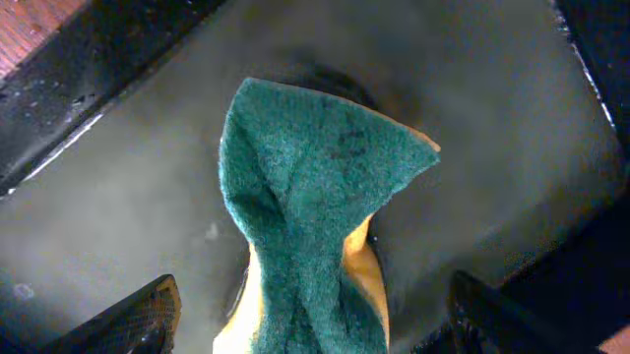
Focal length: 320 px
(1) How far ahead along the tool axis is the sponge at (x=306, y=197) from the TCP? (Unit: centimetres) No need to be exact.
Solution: 2 centimetres
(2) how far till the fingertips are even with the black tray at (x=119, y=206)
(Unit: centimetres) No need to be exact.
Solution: 4 centimetres
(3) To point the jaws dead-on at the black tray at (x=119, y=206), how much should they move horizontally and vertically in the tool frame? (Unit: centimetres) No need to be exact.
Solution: 8 centimetres left, then 1 centimetre up
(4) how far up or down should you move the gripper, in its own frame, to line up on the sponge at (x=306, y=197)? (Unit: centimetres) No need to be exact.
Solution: 2 centimetres up
